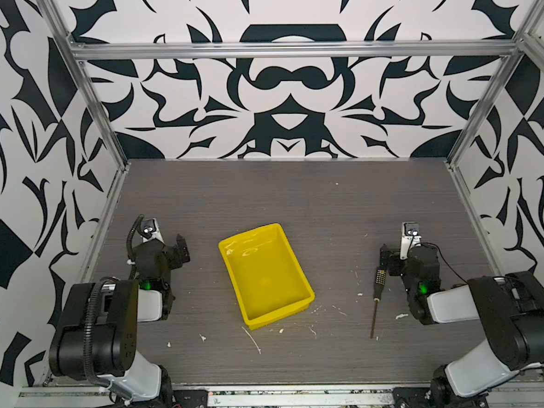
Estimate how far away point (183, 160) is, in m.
1.27
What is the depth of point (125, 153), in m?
1.26
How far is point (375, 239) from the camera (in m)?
1.04
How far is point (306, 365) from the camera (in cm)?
81.6
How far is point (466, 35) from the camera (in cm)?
94.7
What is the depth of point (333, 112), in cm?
113.7
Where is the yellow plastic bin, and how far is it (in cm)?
(268, 282), 95.5 cm
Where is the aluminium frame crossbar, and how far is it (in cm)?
(71, 50), 93.5 cm
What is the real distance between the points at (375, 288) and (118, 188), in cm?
89.4
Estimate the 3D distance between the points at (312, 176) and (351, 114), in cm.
25.5
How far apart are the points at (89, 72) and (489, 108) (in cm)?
120.8
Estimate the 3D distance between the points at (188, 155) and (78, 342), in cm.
89.0
